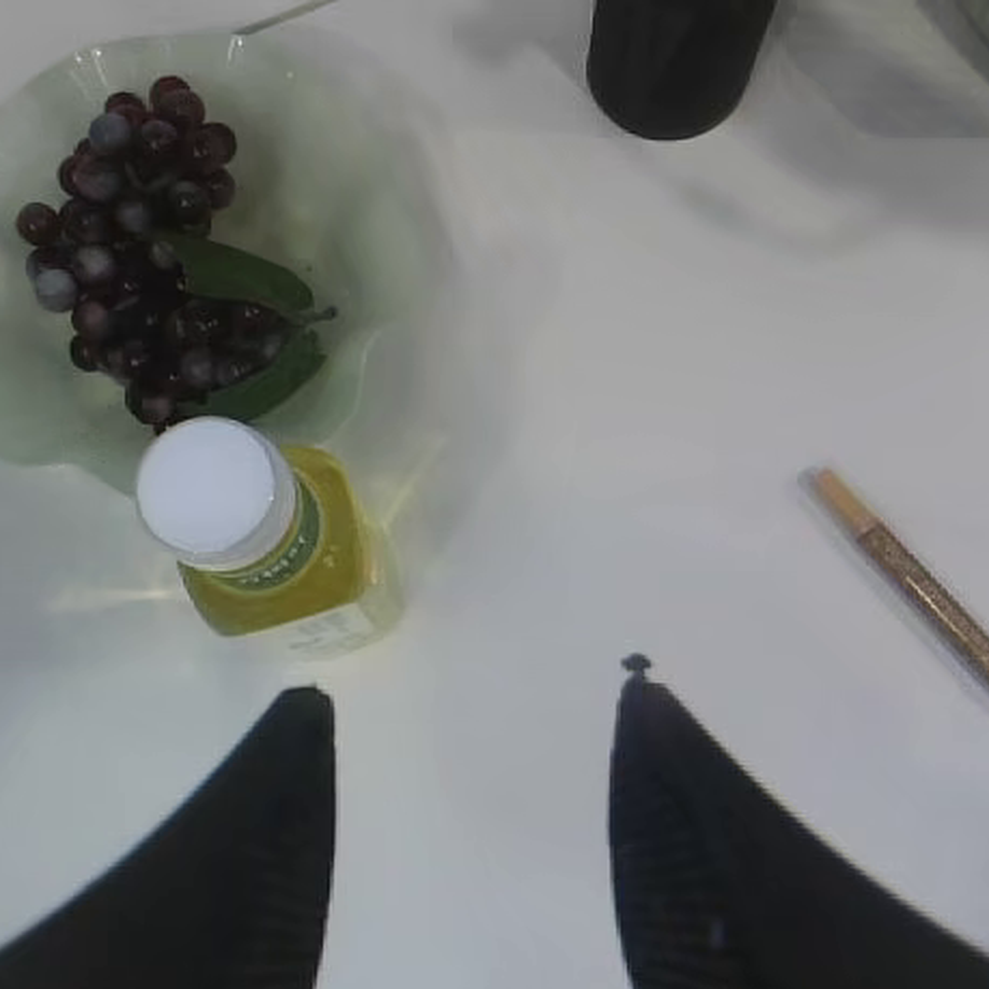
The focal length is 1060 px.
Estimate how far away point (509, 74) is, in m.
0.543
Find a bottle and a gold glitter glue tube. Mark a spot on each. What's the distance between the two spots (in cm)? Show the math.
Bottle: at (268, 533), depth ~ 29.0 cm
Gold glitter glue tube: at (953, 623), depth ~ 45.6 cm
Gap in the image plane ~ 26.9 cm
Depth gap = 45.6 - 29.0 = 16.6 cm
Distance = sqrt(gap in the image plane**2 + depth gap**2) = sqrt(26.9**2 + 16.6**2) = 31.6 cm
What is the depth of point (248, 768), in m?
0.097
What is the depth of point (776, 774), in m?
0.453
